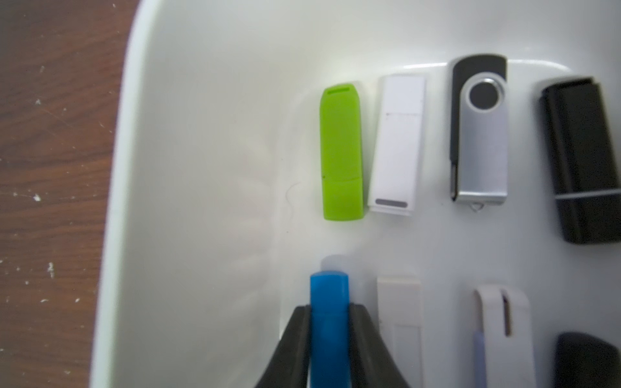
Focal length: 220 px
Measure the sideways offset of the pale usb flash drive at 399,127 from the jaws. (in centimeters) 3.5 cm right
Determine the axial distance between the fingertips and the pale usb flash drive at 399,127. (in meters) roughly 0.039 m
